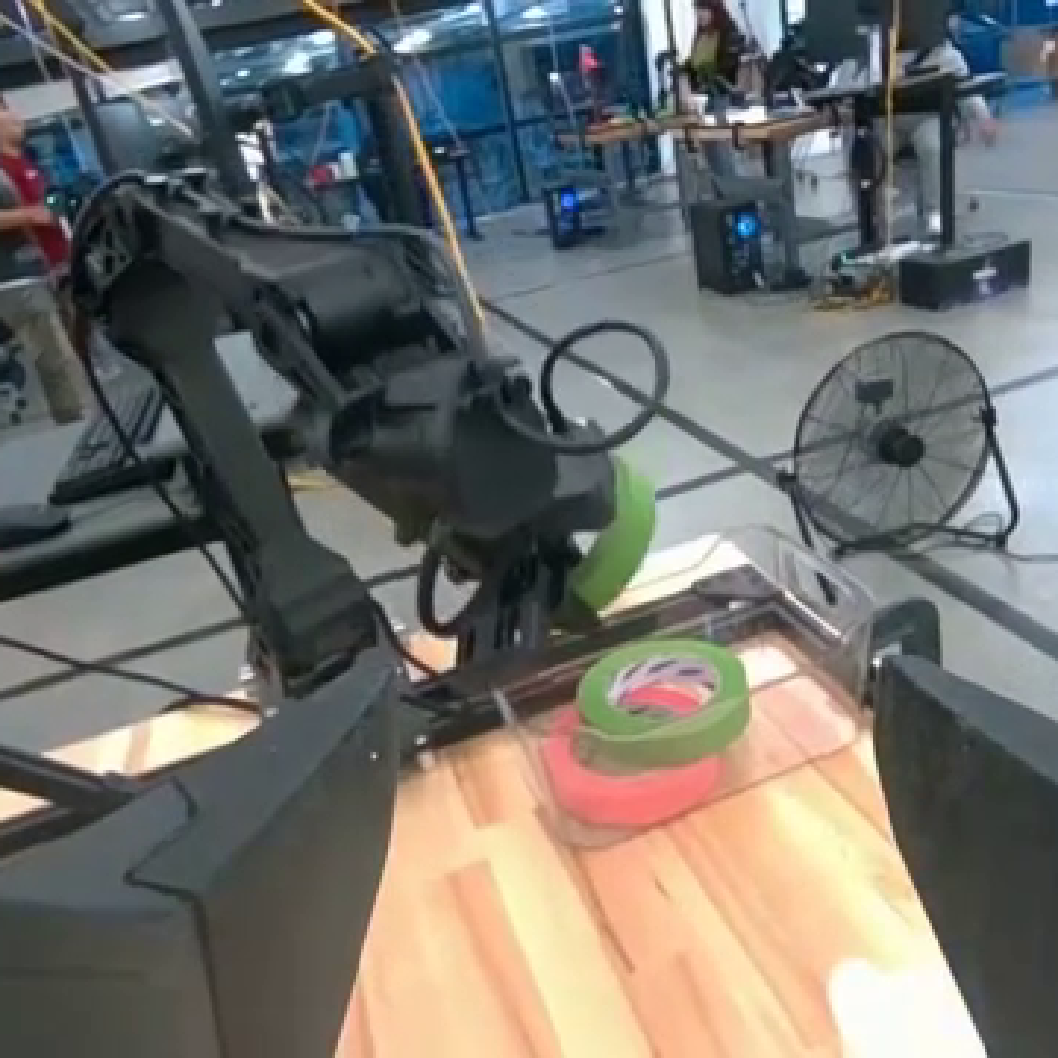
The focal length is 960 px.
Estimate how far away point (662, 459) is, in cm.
340.2
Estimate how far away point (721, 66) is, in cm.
533.8
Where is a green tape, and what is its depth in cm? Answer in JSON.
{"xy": [650, 739], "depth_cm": 62.3}
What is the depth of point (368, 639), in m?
0.699
